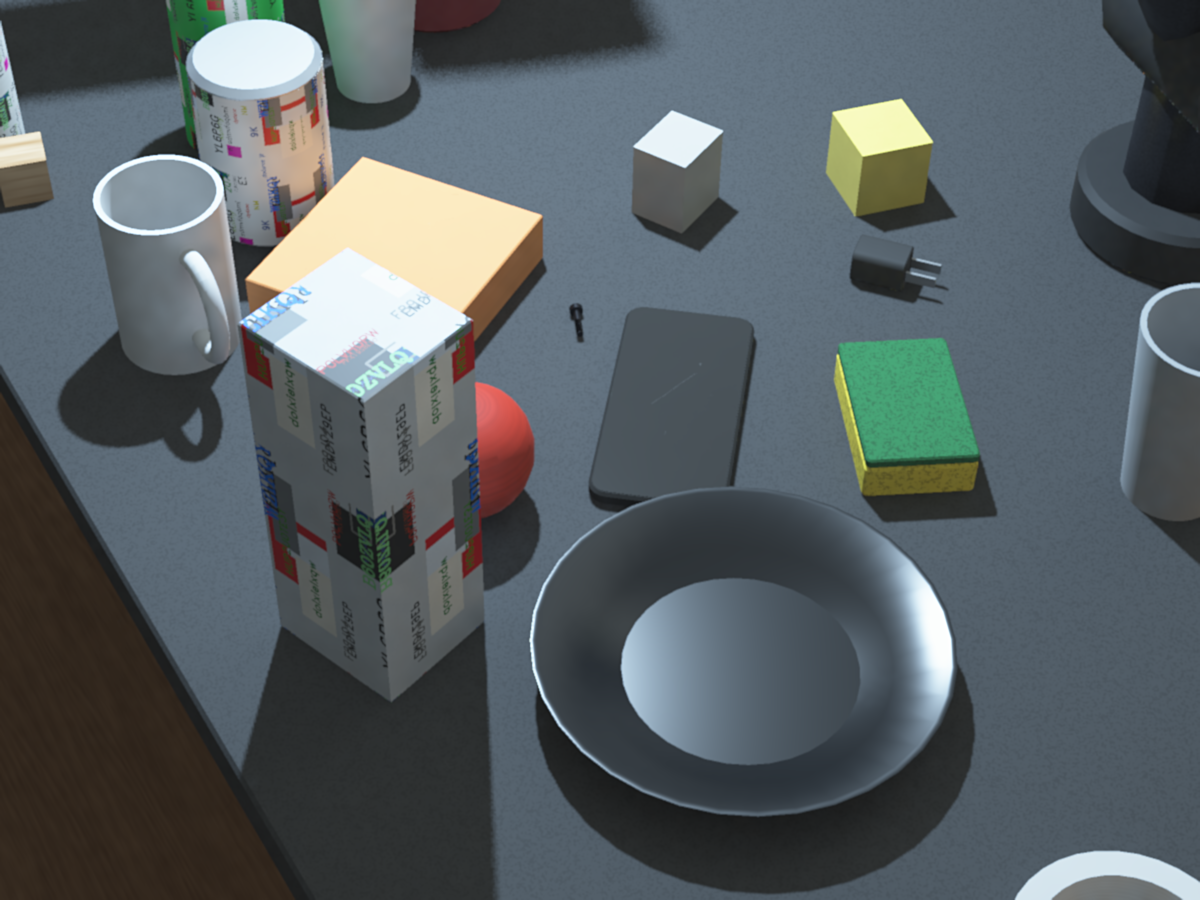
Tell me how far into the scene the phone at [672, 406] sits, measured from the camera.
The camera sees the phone at [672, 406] at a depth of 1.108 metres.
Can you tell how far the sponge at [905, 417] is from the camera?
The sponge at [905, 417] has a depth from the camera of 1.078 metres.
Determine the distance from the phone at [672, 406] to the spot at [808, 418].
From the phone at [672, 406] to the spot at [808, 418] it is 0.073 metres.
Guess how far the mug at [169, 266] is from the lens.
In camera coordinates, the mug at [169, 266] has a depth of 1.080 metres.
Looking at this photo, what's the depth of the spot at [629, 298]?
The spot at [629, 298] sits 1.182 metres from the camera.
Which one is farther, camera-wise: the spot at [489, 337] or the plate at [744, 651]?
When the spot at [489, 337] and the plate at [744, 651] are compared by camera distance, the farther is the spot at [489, 337].
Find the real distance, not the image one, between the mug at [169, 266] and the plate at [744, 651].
A string stretched from the mug at [169, 266] to the plate at [744, 651] would measure 0.355 metres.
